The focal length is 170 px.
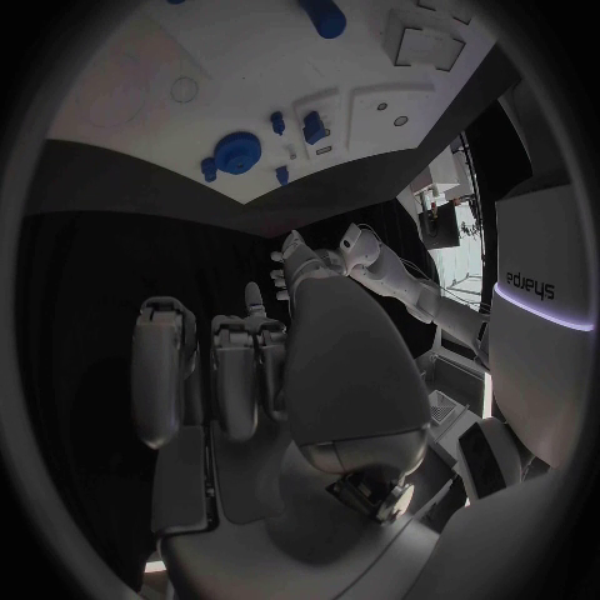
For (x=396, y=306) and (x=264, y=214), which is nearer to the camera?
(x=264, y=214)

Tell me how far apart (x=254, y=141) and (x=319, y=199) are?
0.352 m

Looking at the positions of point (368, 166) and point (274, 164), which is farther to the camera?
point (368, 166)

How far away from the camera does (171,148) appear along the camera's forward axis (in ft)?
0.414

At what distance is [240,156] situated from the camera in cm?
17.6

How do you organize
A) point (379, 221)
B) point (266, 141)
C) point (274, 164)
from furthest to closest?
1. point (379, 221)
2. point (274, 164)
3. point (266, 141)

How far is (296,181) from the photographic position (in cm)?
33.0

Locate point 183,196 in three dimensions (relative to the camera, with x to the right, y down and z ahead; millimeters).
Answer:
(-195, -144, 232)

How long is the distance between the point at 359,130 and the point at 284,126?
0.383 ft

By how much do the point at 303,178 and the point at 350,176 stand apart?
128 millimetres

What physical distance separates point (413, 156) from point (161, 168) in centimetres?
46.9

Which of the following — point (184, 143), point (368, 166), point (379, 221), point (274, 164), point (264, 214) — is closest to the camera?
point (184, 143)

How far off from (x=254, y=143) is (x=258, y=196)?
0.186 metres

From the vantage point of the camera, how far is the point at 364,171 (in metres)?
0.335

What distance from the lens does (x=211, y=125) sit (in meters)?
0.127

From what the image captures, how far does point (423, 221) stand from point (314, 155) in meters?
1.763

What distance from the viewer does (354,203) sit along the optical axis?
1.950 feet

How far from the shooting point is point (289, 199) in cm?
42.0

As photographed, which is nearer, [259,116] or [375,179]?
[259,116]

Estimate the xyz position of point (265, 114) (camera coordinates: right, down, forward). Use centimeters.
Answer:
(-3.3, -16.3, 13.9)

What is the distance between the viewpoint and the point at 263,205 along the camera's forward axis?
410 millimetres

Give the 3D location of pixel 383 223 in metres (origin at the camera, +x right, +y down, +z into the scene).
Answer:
(0.730, -0.514, 1.232)

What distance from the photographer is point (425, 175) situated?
3.486 ft
